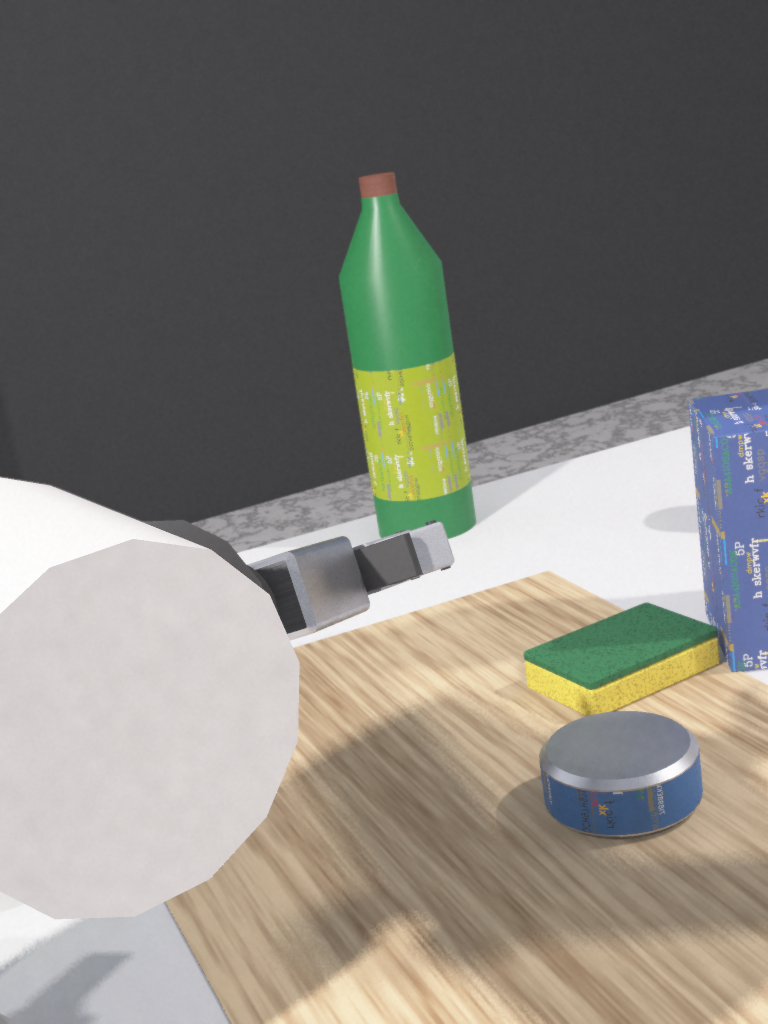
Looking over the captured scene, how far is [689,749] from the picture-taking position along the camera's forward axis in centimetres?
73.9

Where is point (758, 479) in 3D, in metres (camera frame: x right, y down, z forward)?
(0.227, -0.020, 0.854)

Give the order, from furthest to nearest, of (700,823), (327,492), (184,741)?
(327,492) > (700,823) > (184,741)

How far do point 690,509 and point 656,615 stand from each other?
0.293m

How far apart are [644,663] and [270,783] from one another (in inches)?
19.37

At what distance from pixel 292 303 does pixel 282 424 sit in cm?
31.8

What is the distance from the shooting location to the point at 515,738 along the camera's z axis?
2.799 feet

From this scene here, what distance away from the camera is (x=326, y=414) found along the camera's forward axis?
3779 mm

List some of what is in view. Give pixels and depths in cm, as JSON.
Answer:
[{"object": "can", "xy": [621, 774], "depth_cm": 72.3}, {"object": "sponge", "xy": [621, 659], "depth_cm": 87.5}]

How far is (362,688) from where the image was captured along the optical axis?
954 mm

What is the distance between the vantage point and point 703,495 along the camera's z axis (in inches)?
36.27

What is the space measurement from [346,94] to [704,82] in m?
1.160

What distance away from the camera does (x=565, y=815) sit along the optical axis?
73.9 centimetres

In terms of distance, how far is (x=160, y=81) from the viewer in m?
3.394

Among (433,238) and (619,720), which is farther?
(433,238)

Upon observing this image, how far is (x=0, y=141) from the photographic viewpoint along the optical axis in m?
3.255

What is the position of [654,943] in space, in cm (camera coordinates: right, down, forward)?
(12.4, 19.7, 64.4)

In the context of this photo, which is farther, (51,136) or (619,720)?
(51,136)
